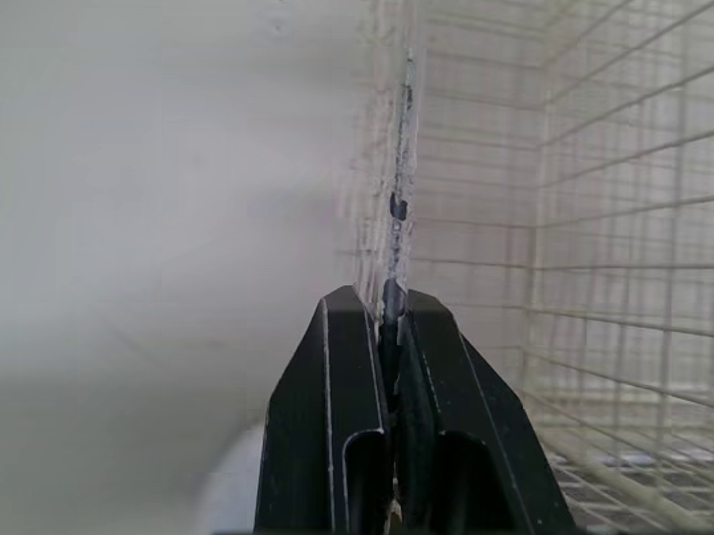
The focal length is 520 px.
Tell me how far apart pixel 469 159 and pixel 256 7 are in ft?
0.280

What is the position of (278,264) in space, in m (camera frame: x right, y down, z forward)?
(-0.026, -0.001, 0.168)

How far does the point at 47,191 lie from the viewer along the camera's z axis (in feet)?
0.513

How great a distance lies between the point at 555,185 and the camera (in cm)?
18.3

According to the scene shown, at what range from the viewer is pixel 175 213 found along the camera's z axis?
0.163 meters

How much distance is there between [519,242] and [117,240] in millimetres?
133

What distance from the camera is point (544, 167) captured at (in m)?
0.183

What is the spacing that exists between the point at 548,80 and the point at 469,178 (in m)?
0.045

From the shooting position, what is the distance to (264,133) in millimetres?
168

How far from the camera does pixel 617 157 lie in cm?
18.5

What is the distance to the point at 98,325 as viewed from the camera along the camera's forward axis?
0.521ft

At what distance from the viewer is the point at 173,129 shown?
16.3 cm

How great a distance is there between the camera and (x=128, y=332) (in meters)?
0.160

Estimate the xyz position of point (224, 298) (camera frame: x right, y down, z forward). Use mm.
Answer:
(-43, 10, 165)

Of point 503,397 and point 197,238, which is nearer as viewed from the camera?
point 503,397

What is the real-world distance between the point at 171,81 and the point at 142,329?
79 mm

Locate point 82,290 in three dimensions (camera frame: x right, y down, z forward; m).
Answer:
(-0.086, 0.007, 0.158)

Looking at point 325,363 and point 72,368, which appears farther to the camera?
point 72,368

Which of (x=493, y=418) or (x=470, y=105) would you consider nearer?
(x=493, y=418)

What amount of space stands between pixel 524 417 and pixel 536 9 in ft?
0.544

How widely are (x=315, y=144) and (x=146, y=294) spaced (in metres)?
0.072
